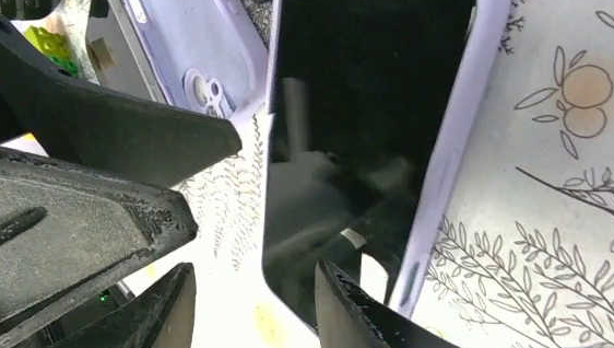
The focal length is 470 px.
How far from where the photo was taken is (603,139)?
0.12 metres

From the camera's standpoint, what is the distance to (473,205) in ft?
0.47

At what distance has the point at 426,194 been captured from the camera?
0.469 feet

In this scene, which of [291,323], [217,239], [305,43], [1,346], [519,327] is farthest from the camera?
[217,239]

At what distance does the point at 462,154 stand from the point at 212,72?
13.2cm

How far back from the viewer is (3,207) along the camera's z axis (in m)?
0.10

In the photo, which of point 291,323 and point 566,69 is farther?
point 291,323

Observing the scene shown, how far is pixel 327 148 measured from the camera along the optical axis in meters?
0.17

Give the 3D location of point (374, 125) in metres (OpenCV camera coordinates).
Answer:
(0.020, -0.015, 0.149)

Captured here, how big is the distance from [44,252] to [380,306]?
8.1cm

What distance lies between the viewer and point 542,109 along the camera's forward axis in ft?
0.40

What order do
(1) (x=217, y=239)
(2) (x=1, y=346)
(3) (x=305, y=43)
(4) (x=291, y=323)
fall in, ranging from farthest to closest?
(1) (x=217, y=239)
(4) (x=291, y=323)
(3) (x=305, y=43)
(2) (x=1, y=346)

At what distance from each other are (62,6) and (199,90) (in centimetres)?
22.4

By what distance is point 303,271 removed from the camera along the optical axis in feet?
0.65

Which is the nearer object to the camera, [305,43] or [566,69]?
[566,69]

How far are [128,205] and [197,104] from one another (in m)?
0.15

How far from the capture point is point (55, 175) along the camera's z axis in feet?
0.34

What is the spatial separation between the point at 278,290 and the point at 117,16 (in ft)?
0.65

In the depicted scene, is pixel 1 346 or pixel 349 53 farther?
pixel 349 53

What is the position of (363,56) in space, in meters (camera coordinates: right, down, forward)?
(0.016, -0.034, 0.146)

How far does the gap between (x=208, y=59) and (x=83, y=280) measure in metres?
0.14

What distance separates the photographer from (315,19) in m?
0.16

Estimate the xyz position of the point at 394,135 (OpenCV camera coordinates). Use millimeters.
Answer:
(25, -11, 144)
